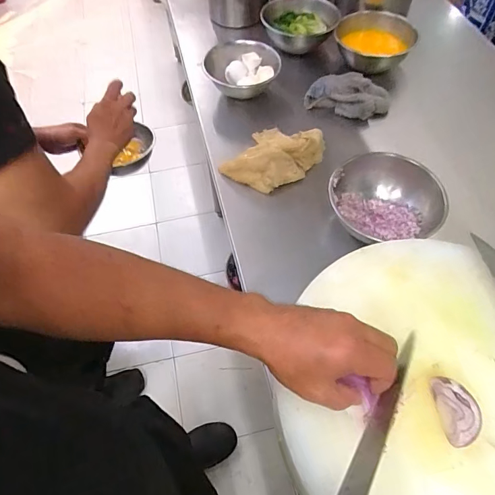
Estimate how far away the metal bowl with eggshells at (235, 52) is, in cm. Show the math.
Edge pixels: (202, 66), (281, 66)
Physical size ≈ 16.9 cm
Size in pixels = 281 − 202 = 79 px
Focal length ≈ 400 px
Distance = focal length × physical size ÷ size in pixels = 400 × 16.9 ÷ 79 = 85.6 cm
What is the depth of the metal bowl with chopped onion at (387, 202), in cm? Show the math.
Edge pixels: (328, 196), (446, 196)
Physical size ≈ 18.5 cm
Size in pixels = 446 − 328 = 118 px
Distance = focal length × physical size ÷ size in pixels = 400 × 18.5 ÷ 118 = 62.7 cm
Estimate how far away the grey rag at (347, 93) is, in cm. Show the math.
Edge pixels: (308, 88), (389, 106)
Physical size ≈ 16.9 cm
Size in pixels = √((389 − 308)² + (106 − 88)²) = 83 px
Distance = focal length × physical size ÷ size in pixels = 400 × 16.9 ÷ 83 = 81.4 cm
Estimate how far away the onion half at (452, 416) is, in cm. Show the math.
Edge pixels: (442, 376), (463, 447)
Physical size ≈ 7.4 cm
Size in pixels = √((463 − 442)² + (447 − 376)²) = 74 px
Distance = focal length × physical size ÷ size in pixels = 400 × 7.4 ÷ 74 = 40.0 cm
